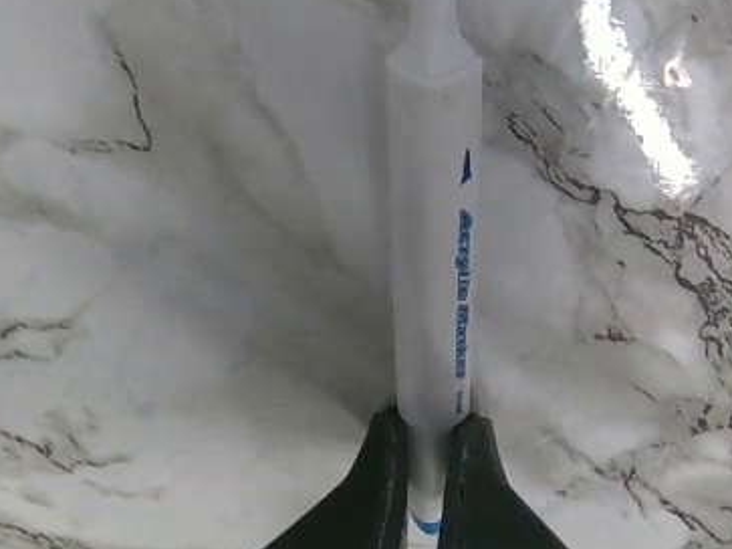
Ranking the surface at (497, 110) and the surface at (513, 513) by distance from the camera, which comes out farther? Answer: The surface at (497, 110)
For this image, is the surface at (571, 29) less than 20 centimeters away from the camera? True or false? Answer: True
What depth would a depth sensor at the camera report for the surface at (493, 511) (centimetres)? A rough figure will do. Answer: About 9 centimeters
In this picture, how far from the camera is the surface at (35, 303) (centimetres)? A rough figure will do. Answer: About 13 centimeters
